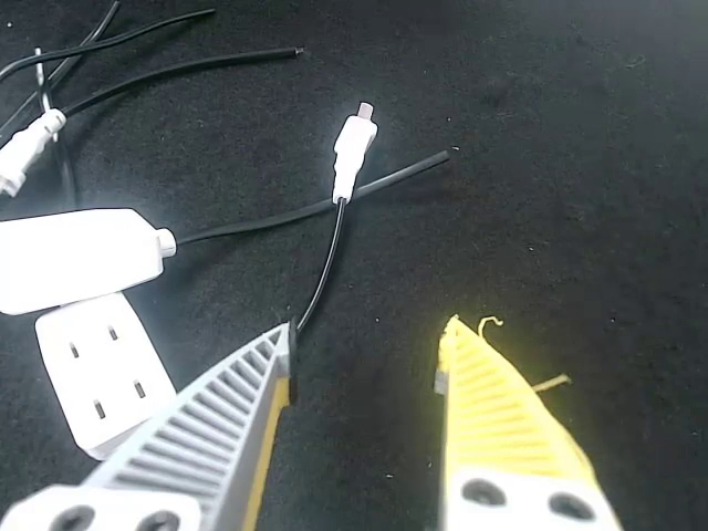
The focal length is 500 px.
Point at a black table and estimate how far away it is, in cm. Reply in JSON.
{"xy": [576, 165], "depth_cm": 26.8}
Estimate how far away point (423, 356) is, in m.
0.196
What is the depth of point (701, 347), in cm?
21.9
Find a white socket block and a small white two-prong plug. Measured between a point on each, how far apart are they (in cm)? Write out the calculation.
White socket block: at (101, 372), depth ≈ 15.5 cm
Small white two-prong plug: at (354, 149), depth ≈ 22.7 cm
Offset in the image plane ≈ 11.5 cm
Depth offset = 22.7 - 15.5 = 7.2 cm
Total distance = √(offset in the image plane² + depth offset²) = √(11.5² + 7.2²) = 13.6 cm
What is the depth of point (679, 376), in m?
0.210
